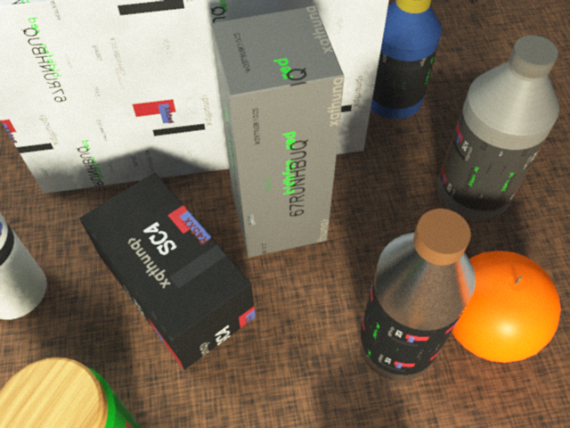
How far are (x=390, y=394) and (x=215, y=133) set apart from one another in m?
0.263

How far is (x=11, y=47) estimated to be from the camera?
0.436 meters

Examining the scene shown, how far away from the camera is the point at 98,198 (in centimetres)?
57.7

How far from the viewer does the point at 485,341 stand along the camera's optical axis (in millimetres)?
447

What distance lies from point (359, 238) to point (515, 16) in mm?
352

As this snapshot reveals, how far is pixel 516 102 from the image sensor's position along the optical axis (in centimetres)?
45.4

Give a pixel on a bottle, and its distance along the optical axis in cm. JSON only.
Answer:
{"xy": [500, 131], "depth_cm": 46.4}

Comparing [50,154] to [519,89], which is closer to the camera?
[519,89]

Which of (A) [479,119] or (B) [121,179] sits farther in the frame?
(B) [121,179]

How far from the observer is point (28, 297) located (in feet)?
1.633

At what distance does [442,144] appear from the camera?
610mm

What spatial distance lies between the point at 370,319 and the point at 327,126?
0.139m

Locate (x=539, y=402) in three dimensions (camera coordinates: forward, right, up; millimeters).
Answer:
(475, 195, -144)

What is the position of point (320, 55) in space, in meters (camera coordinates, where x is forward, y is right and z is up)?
(0.389, 0.022, 0.099)

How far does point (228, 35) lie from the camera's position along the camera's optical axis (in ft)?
1.311

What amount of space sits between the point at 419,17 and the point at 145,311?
13.31 inches

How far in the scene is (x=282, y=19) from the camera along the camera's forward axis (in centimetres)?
40.8

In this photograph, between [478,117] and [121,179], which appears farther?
[121,179]
